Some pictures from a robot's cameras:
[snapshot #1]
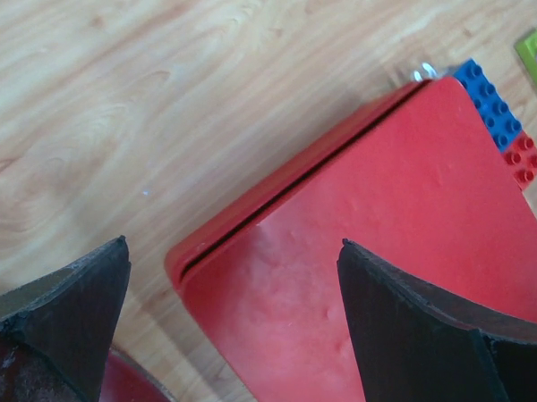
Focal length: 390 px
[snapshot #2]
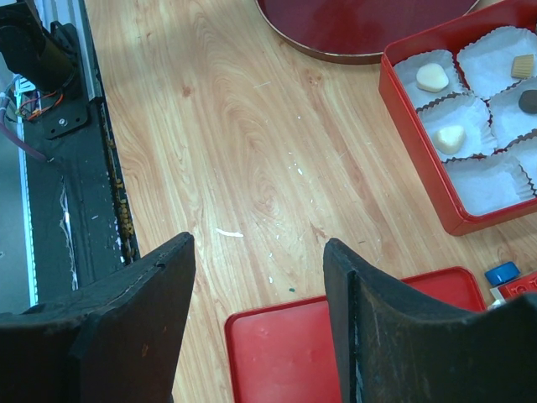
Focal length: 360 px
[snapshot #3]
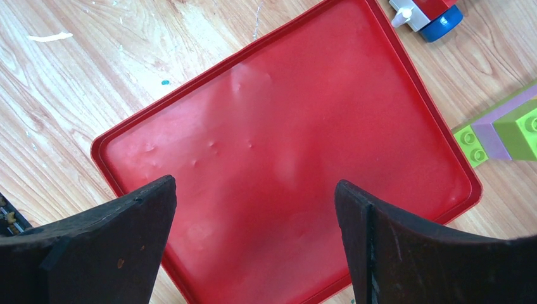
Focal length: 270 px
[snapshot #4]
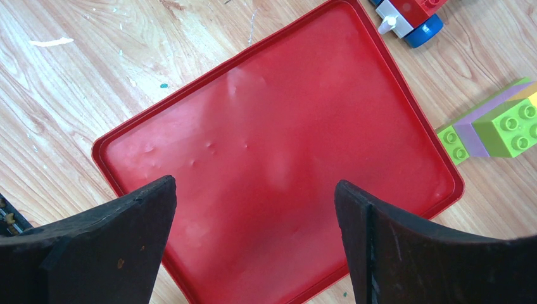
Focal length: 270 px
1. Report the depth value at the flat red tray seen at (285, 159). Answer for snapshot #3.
Roughly 216 mm.
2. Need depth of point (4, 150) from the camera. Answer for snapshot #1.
Roughly 217 mm.
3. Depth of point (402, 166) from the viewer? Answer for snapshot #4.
Roughly 233 mm.
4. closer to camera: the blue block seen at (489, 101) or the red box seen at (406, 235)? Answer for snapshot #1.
The red box.
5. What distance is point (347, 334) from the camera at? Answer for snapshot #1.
Roughly 210 mm.
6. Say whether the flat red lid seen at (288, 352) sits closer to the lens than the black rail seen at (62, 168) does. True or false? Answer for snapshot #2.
True.
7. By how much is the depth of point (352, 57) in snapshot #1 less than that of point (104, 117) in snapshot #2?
213 mm.
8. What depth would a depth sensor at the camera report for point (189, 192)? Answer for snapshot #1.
Roughly 252 mm.
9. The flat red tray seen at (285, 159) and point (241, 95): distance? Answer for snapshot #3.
Roughly 61 mm.
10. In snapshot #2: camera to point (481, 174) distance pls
Roughly 357 mm.
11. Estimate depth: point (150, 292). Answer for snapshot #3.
Roughly 116 mm.
